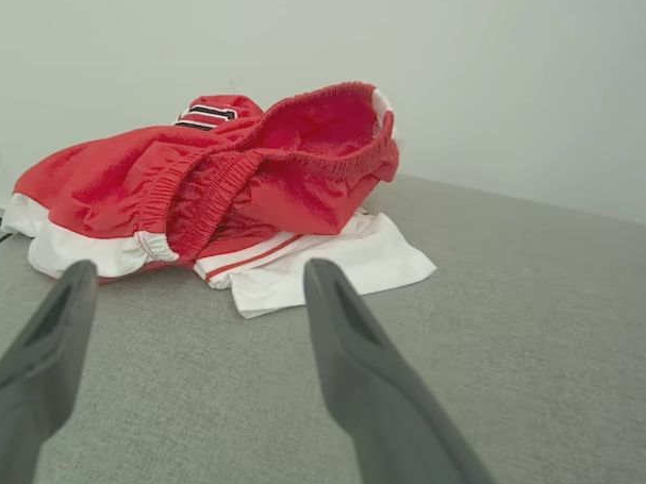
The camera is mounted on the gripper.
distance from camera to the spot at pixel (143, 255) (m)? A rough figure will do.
It's 0.28 m away.
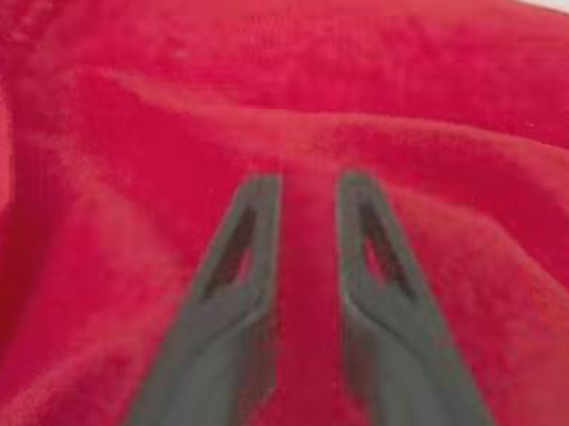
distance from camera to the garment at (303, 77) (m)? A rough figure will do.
It's 0.14 m away.
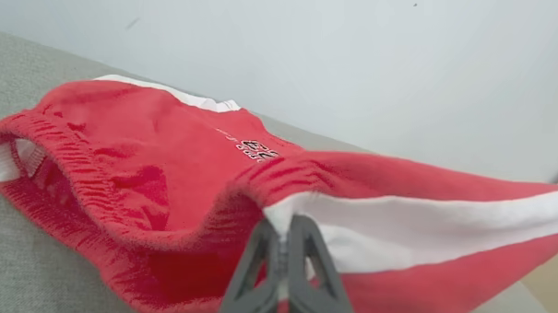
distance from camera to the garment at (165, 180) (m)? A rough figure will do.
It's 0.23 m away.
